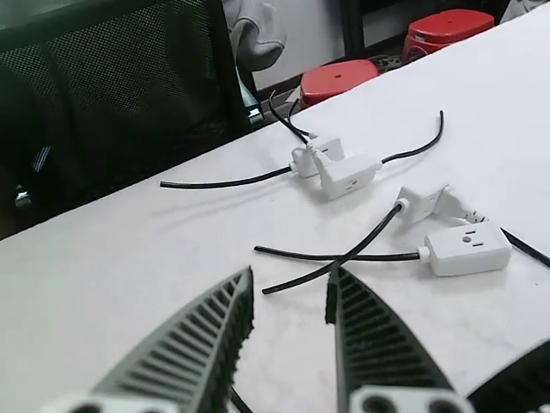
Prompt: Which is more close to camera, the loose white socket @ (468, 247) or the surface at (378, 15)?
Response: loose white socket @ (468, 247)

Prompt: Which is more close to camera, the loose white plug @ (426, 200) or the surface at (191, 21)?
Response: loose white plug @ (426, 200)

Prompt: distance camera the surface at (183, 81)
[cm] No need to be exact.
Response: 66

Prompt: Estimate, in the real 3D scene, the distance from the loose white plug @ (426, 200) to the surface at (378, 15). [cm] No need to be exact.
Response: 224

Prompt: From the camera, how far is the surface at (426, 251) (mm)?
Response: 265

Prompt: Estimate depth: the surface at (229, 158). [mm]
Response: 458

